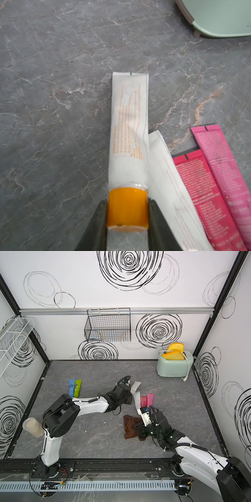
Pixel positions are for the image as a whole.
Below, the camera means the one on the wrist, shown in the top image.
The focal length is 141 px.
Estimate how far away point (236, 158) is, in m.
0.193
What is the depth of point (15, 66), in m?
0.168
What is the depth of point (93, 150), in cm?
15.4
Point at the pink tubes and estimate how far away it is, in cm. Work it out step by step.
Pixel: (231, 196)
Edges: (222, 195), (245, 183)
Span in the image = sqrt((245 - 222)**2 + (195 - 183)**2) = 26 px
Real span ~ 3.0 cm
Depth = focal length * real span / span in the image = 141 * 3.0 / 26 = 16.3 cm
